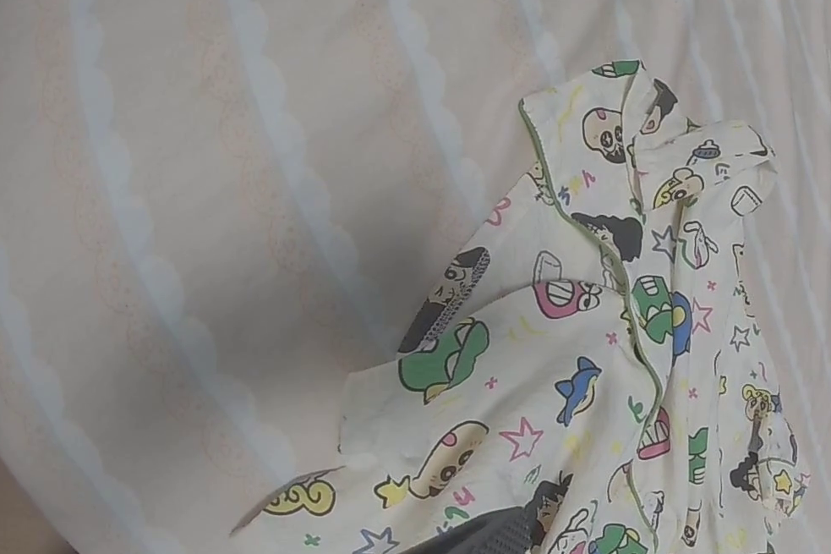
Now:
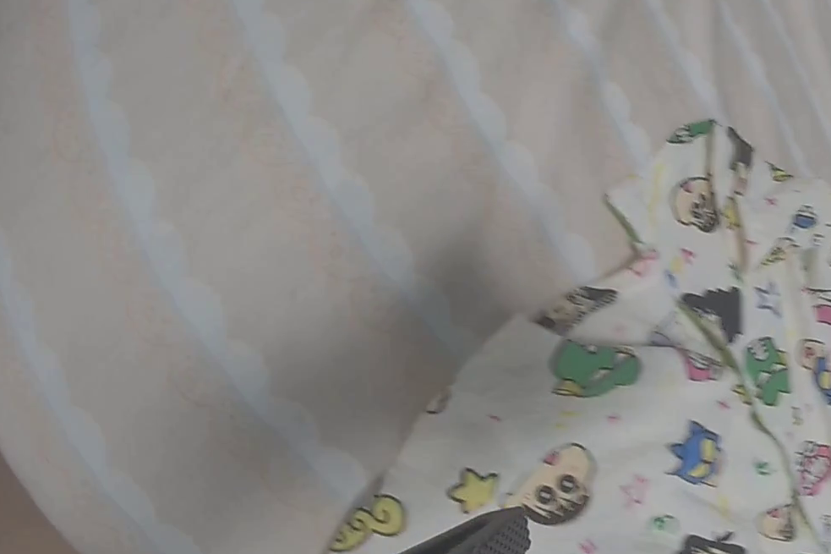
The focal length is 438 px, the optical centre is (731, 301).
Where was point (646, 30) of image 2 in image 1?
[612, 60]
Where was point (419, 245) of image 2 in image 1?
[367, 248]
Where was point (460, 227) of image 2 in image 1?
[406, 235]
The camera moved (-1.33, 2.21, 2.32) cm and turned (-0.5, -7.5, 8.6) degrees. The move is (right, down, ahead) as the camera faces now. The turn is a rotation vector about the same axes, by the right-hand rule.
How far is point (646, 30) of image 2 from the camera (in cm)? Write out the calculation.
Match in image 1: (612, 60)
Lens distortion: too large to triangulate
Depth by eye ≈ 26.0 cm
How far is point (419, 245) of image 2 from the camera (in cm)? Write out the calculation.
Match in image 1: (367, 248)
Lens distortion: too large to triangulate
Depth by eye ≈ 16.7 cm
